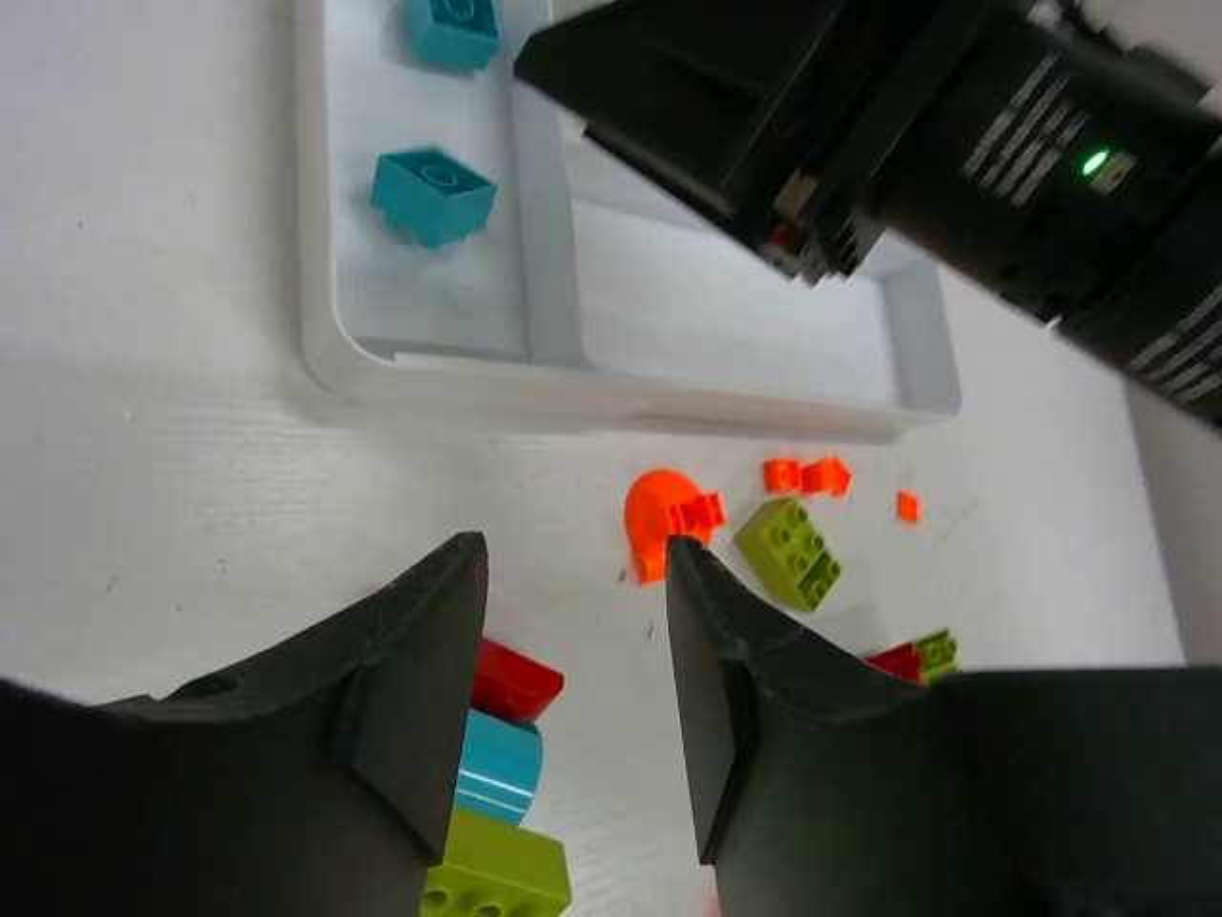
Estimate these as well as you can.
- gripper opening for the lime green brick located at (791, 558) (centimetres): 3.7
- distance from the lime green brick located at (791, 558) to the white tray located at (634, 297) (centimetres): 14.1
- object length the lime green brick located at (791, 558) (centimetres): 5.3
